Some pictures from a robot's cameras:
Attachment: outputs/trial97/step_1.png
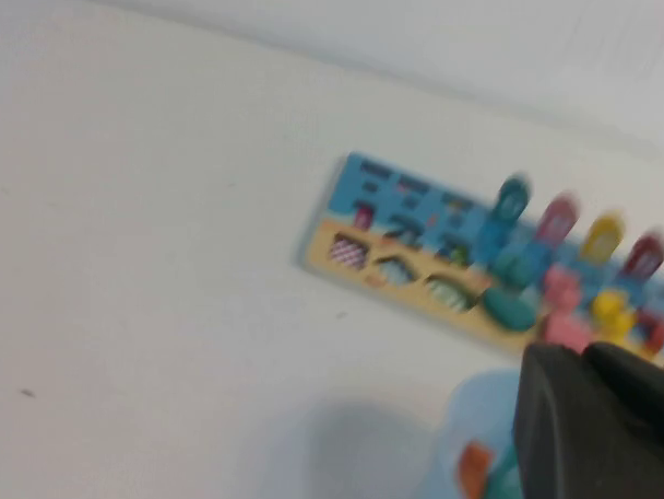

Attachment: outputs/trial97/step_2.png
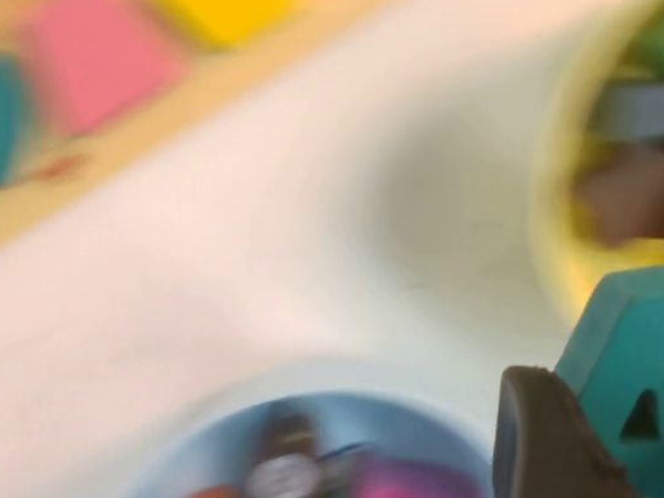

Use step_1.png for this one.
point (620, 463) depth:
7 cm.
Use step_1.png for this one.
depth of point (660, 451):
8 cm.
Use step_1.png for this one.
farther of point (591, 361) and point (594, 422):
Point (591, 361).
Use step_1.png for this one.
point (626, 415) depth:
9 cm.
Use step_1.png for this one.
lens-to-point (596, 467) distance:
7 cm.
